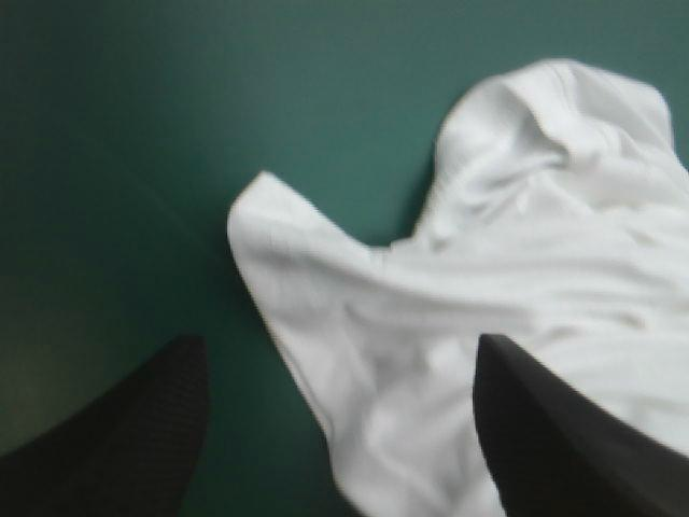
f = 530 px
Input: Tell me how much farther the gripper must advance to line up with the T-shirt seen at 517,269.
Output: 10.4 centimeters.
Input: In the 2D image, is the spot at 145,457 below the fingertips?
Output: Yes.
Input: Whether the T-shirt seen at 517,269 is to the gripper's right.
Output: Yes.
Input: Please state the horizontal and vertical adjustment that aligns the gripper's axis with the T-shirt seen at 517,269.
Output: 7.4 centimeters to the right; 2.3 centimeters down.
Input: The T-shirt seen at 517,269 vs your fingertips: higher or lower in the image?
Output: Higher.
